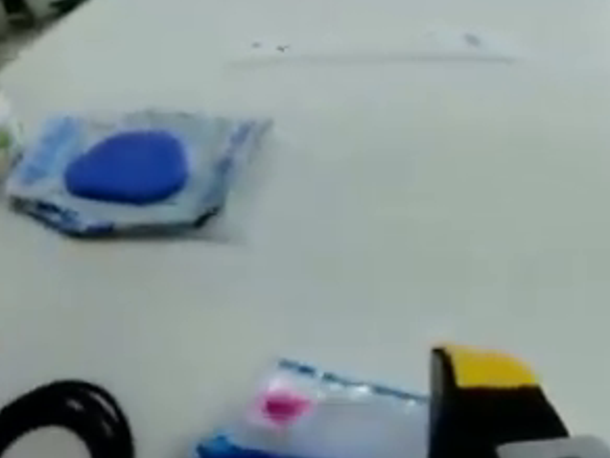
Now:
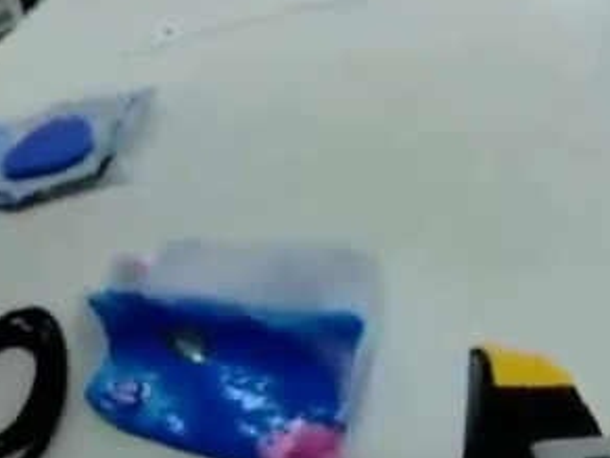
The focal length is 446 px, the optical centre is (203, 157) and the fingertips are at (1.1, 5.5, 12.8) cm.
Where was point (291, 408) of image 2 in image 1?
out of view
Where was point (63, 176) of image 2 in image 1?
[148, 213]
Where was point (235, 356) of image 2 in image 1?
out of view
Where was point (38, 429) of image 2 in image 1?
out of view
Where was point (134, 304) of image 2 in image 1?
out of view
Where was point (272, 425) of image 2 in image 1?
out of view
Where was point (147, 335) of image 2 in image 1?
out of view
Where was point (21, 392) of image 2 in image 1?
out of view
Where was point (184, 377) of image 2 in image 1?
out of view
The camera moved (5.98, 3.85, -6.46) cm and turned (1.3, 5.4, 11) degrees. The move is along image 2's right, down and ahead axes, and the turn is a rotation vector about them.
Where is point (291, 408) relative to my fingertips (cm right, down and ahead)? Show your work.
In image 1: out of view, so can't triangulate
Estimated depth ≈ 15.8 cm
Right of the camera ≈ 3.6 cm
Down from the camera ≈ 10.2 cm
From the fingertips = (right, down, depth) - fingertips = (3.6, 10.2, 15.8) - (1.1, 5.5, 12.8) = (2.5, 4.7, 3.0) cm
Between the fingers? no
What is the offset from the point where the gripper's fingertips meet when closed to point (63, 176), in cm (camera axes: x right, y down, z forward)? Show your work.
In image 1: (148, 213)
Lens distortion: small
With the camera's turn undone = (148, 213) rotated by (-1.3, -5.4, -11) degrees = (118, 238)
Disparity in y = 238 - 176 = 62 px
Pixels from centre = 238 - 157 = 81 px
Depth = (focal length × move down - pixels from centre × move ahead) / disparity = (446 × 3.85 - 81 × (-6.46)) / 62 = (1717.1 - (-523.26)) / 62 = 2240.36 / 62 = 36.1 cm
Right of the camera ≈ -11.7 cm
Down from the camera ≈ 1.6 cm
From the fingertips = (right, down, depth) - fingertips = (-11.7, 1.6, 36.1) - (1.1, 5.5, 12.8) = (-12.8, -3.9, 23.3) cm
Between the fingers? no
